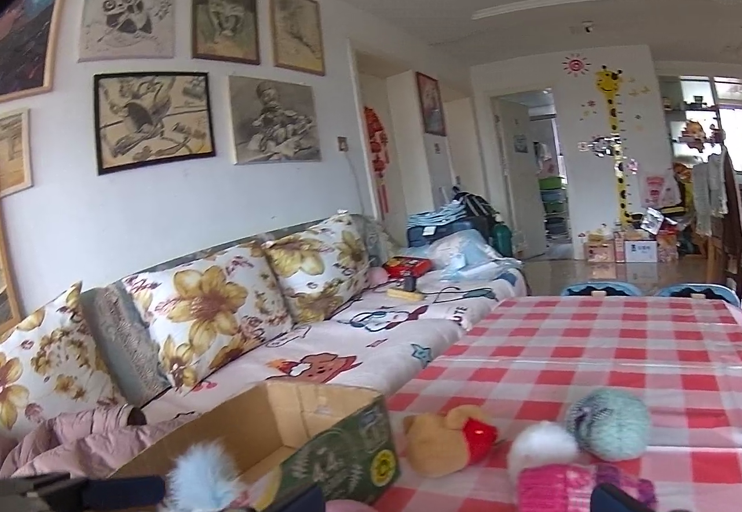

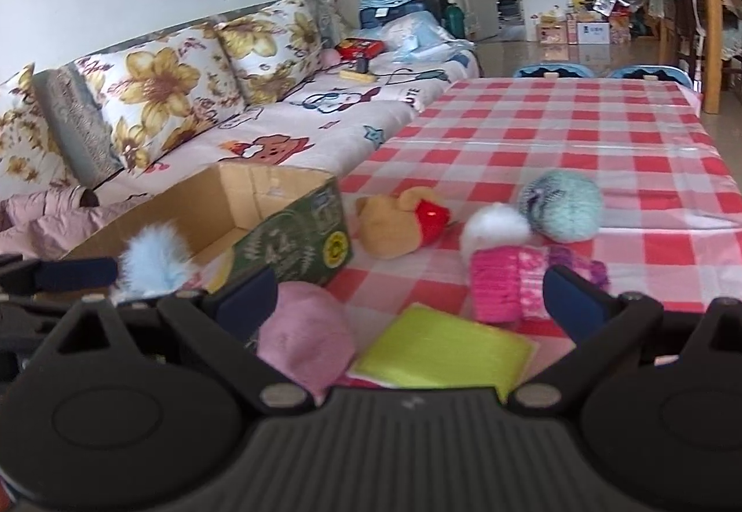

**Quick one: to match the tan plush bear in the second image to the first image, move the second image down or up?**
Down

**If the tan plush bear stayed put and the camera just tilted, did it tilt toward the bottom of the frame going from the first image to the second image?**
Yes

